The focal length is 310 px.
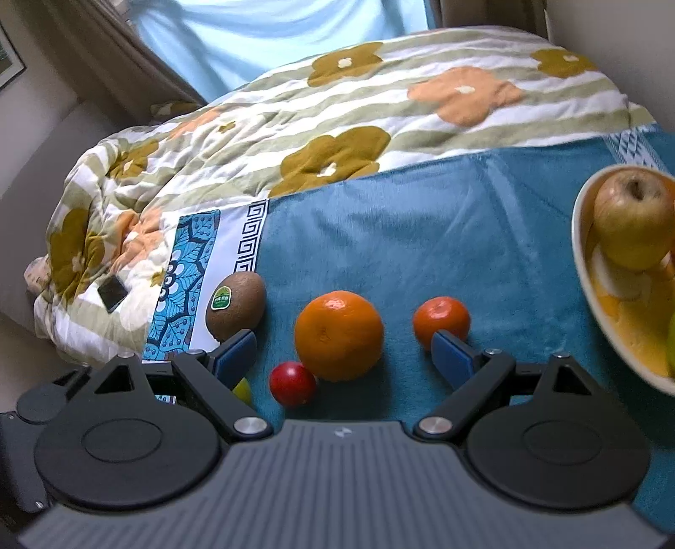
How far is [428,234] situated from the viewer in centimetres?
25.4

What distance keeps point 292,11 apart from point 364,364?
1.50 m

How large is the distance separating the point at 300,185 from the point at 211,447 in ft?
2.13

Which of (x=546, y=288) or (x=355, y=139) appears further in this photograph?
(x=355, y=139)

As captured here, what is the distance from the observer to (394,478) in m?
0.04

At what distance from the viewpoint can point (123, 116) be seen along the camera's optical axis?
1255mm

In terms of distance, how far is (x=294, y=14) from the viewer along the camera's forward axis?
1087mm

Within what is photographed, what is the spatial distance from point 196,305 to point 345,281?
0.15 m

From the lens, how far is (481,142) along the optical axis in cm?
57.4

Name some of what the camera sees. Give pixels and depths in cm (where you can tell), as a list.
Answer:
- yellow-brown apple [633, 222]
- kiwi [236, 305]: 23.2 cm
- floral quilt [295, 126]: 81.4 cm
- tomato [292, 383]: 19.6 cm
- dark phone [112, 293]: 67.5 cm
- small mandarin [441, 323]

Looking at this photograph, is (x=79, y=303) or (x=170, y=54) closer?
(x=79, y=303)

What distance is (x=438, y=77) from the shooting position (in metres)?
0.72

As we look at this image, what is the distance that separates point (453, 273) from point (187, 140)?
1.01m

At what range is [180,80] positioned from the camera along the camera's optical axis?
49.03 inches

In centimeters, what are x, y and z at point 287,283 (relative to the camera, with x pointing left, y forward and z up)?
(4.7, 27.2, -1.9)

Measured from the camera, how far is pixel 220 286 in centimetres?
24.6

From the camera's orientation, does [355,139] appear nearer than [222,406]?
No

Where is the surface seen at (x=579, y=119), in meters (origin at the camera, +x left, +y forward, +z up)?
(-0.534, 0.500, 0.318)
